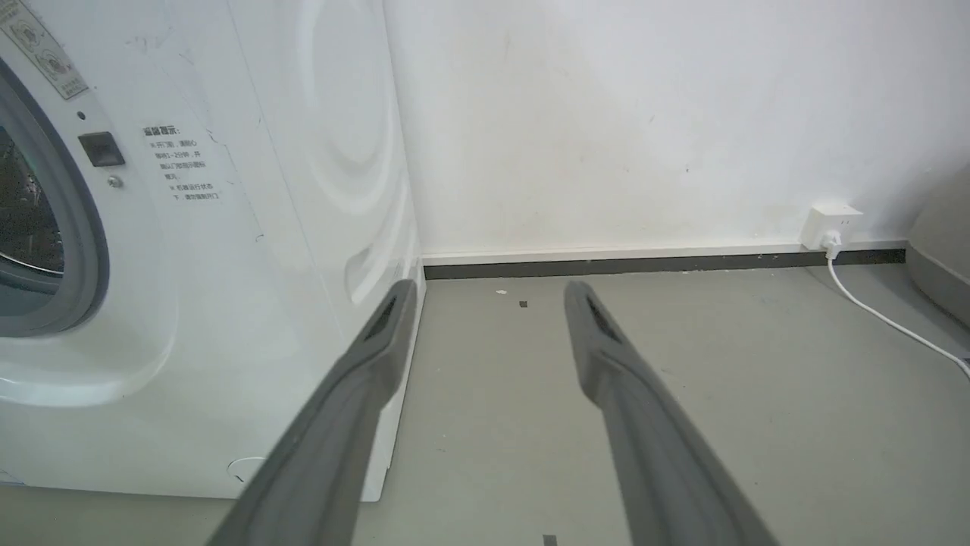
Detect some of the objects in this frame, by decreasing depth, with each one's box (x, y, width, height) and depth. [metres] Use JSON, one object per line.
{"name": "white power cord", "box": [821, 231, 149, 147], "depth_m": 0.780}
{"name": "white power plug", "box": [821, 230, 22, 30], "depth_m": 0.780}
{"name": "white wall socket", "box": [799, 204, 64, 46], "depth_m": 0.769}
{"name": "white washing machine", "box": [0, 0, 424, 497], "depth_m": 0.233}

